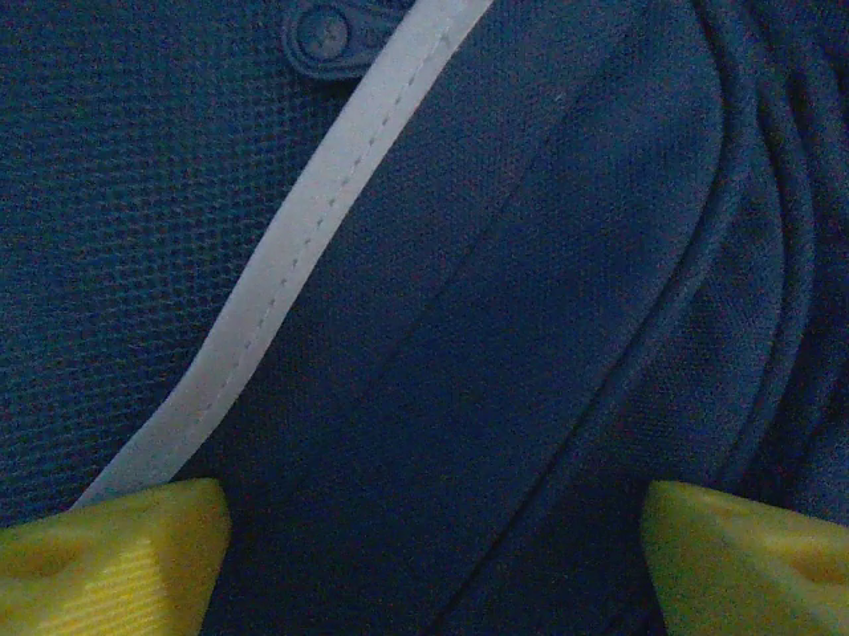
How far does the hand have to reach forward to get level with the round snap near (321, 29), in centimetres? 2.8 cm or so.
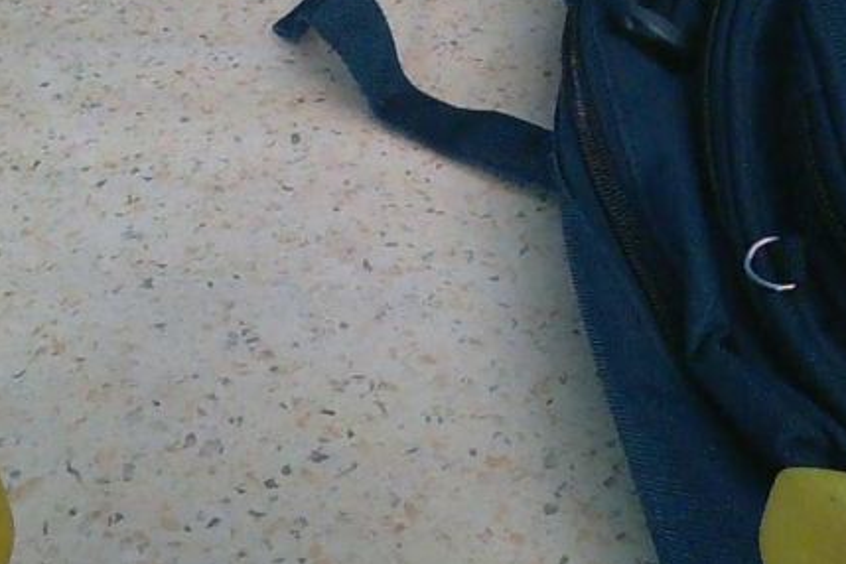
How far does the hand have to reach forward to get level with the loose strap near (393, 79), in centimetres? 18.8 cm or so.
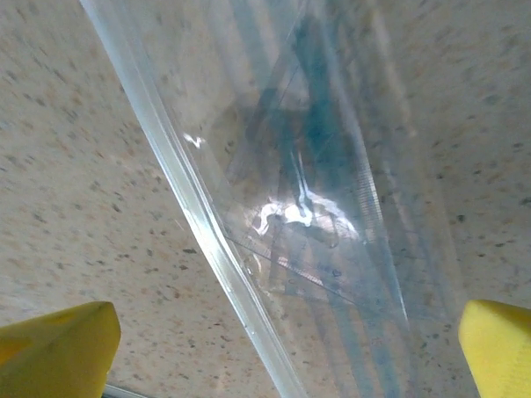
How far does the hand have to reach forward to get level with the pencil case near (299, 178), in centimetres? 4.1 cm or so.
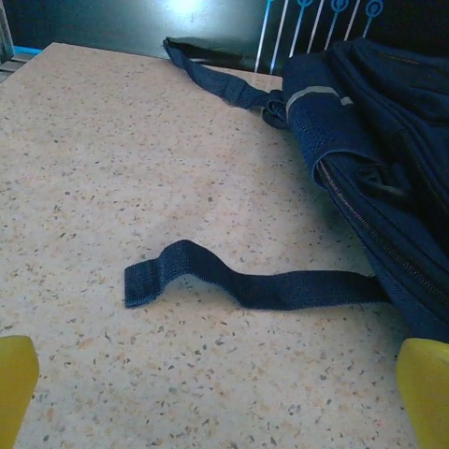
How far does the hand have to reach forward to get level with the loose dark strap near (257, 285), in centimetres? 10.3 cm or so.
